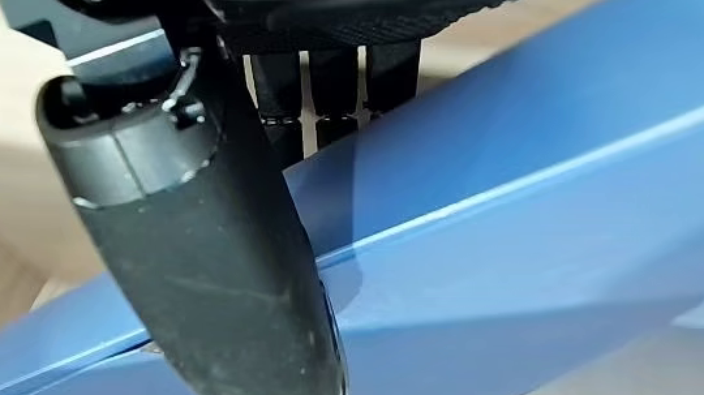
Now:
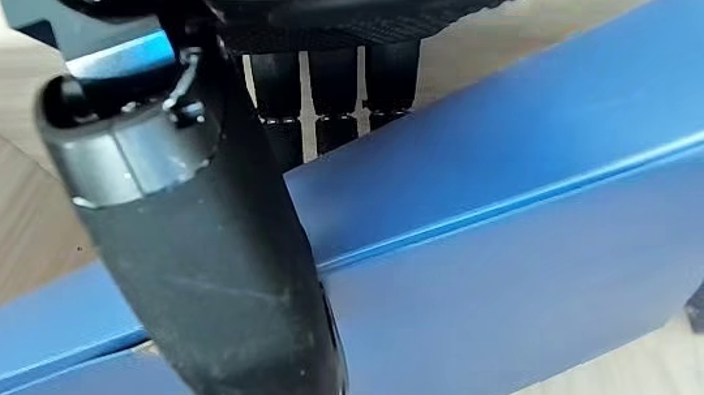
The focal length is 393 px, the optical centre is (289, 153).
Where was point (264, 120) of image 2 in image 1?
on the gripper
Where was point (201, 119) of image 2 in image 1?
on the gripper
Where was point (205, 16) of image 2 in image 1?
on the gripper
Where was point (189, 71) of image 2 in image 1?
on the gripper
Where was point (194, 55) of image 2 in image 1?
on the gripper
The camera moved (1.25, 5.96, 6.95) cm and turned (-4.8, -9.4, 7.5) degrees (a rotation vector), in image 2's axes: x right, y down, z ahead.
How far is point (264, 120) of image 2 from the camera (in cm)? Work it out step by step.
Match in image 1: it moves with the camera, so can't triangulate
Depth ~ 12.8 cm
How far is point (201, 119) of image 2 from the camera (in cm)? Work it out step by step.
Match in image 1: it moves with the camera, so can't triangulate
Depth ~ 5.7 cm
